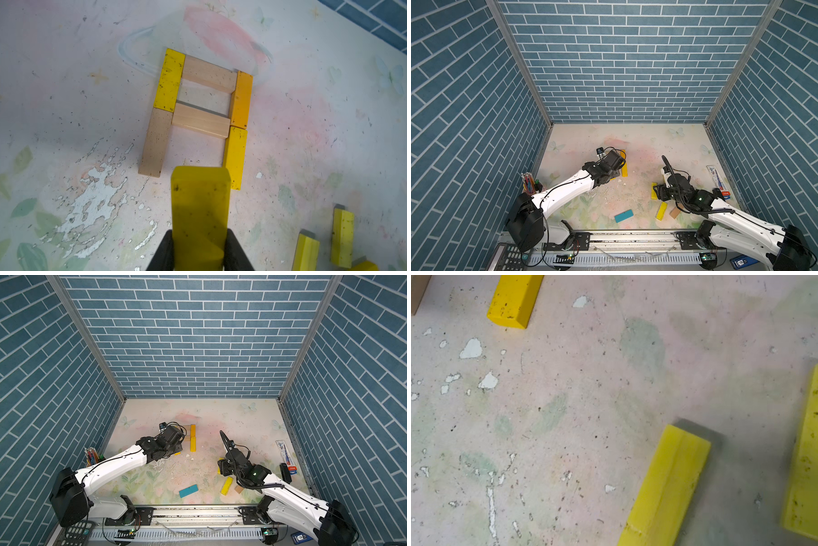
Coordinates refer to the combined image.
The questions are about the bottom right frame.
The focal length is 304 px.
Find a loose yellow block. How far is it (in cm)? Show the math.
Location: (657, 514)
Edge pixels: (634, 503), (682, 523)
Apparent size = sqrt((682 - 634)**2 + (523 - 503)**2) = 52 px
Physical size ~ 2.9 cm
Depth = focal length * physical size / apparent size = 304 * 2.9 / 52 = 17.0 cm
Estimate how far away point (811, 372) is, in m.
0.191
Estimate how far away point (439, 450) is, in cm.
24.1
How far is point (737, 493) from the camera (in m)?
0.183
